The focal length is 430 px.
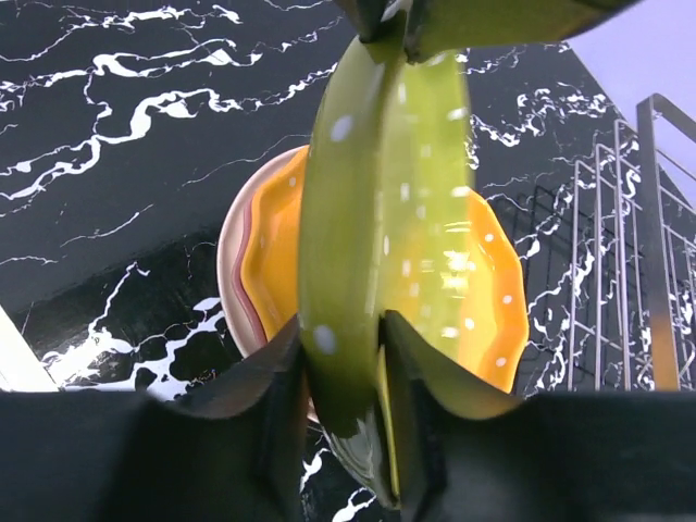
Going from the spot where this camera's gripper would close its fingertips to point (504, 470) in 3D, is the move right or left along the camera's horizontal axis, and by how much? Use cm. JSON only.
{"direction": "right", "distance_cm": 1.6}

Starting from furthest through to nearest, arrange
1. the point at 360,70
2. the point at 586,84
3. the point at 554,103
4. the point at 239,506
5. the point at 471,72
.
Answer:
the point at 586,84, the point at 554,103, the point at 471,72, the point at 360,70, the point at 239,506

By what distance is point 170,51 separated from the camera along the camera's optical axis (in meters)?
0.302

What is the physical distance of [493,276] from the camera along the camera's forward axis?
0.999 ft

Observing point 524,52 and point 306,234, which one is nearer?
point 306,234

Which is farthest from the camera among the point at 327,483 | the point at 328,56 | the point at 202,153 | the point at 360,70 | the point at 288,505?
the point at 328,56

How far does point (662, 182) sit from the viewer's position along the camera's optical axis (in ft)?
1.892

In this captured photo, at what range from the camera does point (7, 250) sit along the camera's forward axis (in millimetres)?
218

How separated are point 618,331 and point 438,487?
437 mm

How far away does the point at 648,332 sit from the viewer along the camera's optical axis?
439 mm

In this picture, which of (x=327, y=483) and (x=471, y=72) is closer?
(x=327, y=483)

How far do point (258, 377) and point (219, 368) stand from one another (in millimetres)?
170

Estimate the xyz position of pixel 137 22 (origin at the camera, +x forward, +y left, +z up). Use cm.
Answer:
(29.9, 15.3, 17.3)

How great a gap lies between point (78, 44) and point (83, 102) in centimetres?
4.6

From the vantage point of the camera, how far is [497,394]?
0.252ft

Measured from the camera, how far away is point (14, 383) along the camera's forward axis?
0.200 m

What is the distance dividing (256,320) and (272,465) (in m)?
0.154

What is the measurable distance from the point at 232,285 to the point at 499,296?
0.598ft

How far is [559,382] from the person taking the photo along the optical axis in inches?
14.06

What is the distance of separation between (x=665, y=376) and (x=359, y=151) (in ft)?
0.787

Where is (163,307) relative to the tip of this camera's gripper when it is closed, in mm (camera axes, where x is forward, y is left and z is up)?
(92, 106, -4)

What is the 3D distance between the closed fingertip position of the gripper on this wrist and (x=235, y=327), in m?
0.102

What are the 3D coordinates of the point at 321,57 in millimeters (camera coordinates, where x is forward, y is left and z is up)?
(368, 27, 181)

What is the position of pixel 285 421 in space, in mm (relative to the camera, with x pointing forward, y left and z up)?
(81, 13, -30)

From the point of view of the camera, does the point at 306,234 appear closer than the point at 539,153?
Yes

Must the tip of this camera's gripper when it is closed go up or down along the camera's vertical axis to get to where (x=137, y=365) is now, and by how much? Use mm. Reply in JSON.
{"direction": "down", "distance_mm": 34}

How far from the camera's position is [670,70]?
535mm
